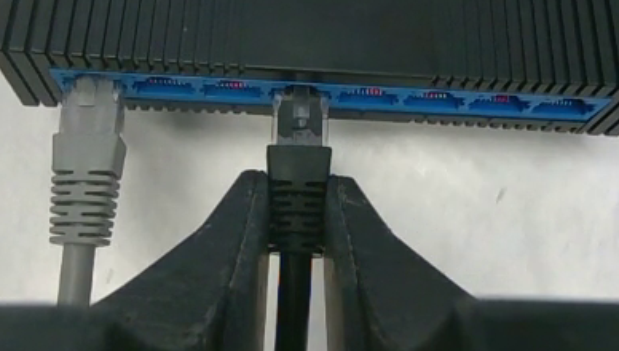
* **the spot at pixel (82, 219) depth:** 140mm
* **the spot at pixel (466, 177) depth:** 185mm
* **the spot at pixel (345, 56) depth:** 139mm
